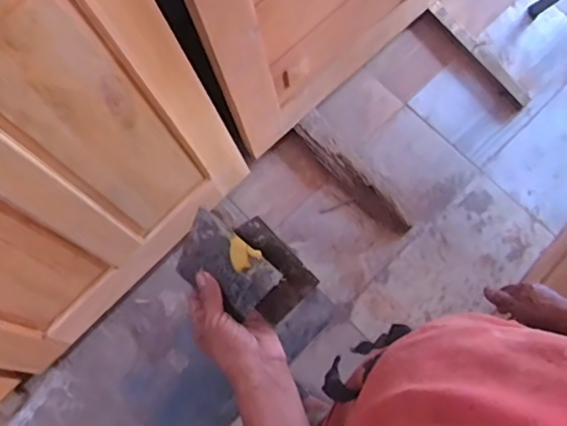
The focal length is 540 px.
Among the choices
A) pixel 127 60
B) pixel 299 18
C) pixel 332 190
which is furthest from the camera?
pixel 332 190

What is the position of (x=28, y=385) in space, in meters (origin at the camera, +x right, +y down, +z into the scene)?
(-0.729, 0.494, 1.548)

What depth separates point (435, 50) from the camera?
5.811 feet

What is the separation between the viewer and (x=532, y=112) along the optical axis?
171.8cm

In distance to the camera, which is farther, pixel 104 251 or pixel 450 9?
pixel 450 9

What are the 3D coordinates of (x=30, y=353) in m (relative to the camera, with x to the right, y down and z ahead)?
(-0.672, 0.374, 1.438)

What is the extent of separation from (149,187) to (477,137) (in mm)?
1023

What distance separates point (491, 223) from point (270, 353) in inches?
48.33

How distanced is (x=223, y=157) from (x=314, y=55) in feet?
1.252

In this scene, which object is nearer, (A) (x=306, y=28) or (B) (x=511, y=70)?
(A) (x=306, y=28)

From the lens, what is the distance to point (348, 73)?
1732 millimetres

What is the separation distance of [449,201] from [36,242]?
1144mm

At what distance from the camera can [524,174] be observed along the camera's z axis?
166.1cm

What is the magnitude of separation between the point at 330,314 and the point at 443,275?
0.359m

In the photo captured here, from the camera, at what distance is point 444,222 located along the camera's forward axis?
161.3 centimetres

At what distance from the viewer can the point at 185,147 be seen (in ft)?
4.441

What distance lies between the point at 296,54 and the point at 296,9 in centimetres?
15.9

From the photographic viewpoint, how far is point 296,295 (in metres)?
0.610

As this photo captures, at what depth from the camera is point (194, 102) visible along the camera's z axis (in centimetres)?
125.7

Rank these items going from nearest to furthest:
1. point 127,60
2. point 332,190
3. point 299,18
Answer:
point 127,60 < point 299,18 < point 332,190

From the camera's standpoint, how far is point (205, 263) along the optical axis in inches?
24.53

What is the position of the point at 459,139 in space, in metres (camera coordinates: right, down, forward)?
(0.557, -0.232, 1.706)

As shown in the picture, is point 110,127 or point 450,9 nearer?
point 110,127
